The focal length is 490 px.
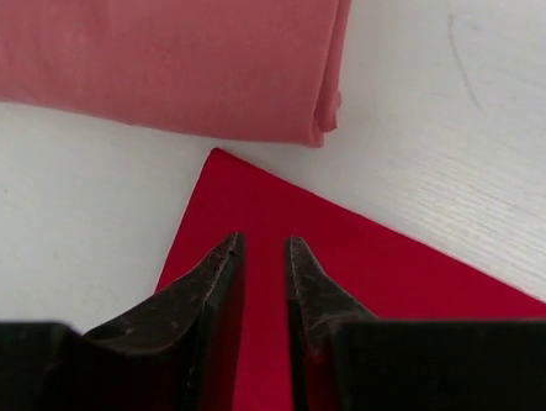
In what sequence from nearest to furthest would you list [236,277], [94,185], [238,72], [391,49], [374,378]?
1. [374,378]
2. [236,277]
3. [238,72]
4. [391,49]
5. [94,185]

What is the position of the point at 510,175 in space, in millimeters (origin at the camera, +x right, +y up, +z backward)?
(96, 12, -193)

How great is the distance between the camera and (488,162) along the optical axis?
0.195 meters

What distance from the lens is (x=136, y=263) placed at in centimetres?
22.6

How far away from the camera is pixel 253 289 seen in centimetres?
21.5

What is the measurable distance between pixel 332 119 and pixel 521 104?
0.261 feet

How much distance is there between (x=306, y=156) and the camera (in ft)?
0.686

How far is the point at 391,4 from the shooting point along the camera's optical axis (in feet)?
0.656

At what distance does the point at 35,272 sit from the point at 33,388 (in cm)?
22.6

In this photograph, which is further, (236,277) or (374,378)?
(236,277)

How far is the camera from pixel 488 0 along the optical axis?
7.57 inches

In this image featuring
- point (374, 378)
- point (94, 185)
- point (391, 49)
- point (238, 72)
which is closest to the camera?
point (374, 378)

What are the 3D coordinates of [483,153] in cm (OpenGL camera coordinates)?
(8.6, 2.1, -19.5)

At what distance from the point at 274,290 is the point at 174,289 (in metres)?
0.116

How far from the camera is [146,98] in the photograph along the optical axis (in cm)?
18.8

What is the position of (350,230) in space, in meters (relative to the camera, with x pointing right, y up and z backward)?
(0.033, -0.010, -0.206)

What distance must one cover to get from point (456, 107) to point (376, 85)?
3.4 centimetres

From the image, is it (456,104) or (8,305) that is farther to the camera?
(8,305)

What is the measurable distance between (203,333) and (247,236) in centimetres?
13.6

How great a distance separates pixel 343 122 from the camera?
0.206m

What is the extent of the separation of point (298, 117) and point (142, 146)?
0.085 metres

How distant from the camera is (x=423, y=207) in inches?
7.88
